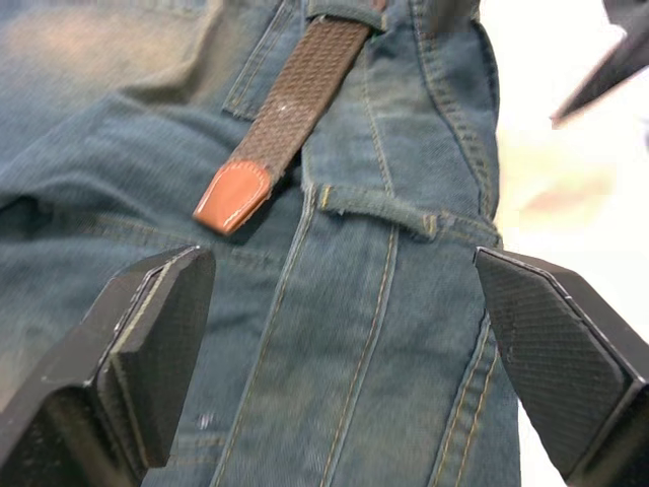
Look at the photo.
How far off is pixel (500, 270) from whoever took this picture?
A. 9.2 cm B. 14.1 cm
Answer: A. 9.2 cm
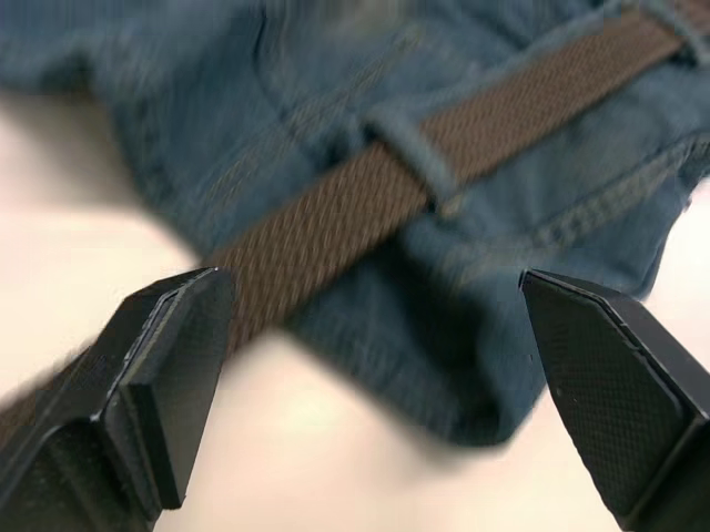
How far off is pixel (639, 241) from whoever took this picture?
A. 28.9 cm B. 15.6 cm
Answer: B. 15.6 cm
